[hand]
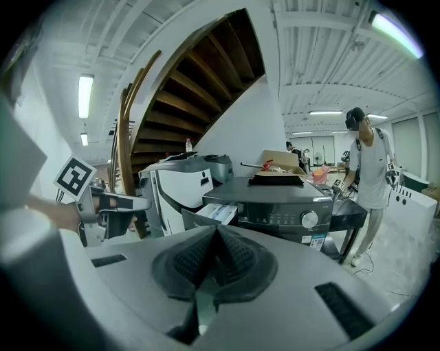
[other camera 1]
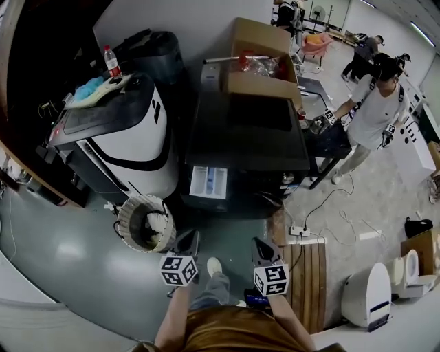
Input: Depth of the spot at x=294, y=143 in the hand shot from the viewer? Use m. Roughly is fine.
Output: 4.8
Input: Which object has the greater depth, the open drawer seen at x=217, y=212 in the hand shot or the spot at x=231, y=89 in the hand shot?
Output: spot at x=231, y=89 in the hand shot
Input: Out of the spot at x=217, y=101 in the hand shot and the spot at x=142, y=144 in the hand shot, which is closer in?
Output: spot at x=142, y=144 in the hand shot
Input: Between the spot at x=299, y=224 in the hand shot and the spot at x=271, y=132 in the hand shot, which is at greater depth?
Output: spot at x=271, y=132 in the hand shot
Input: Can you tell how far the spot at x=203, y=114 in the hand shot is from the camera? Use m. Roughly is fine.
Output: 1.6
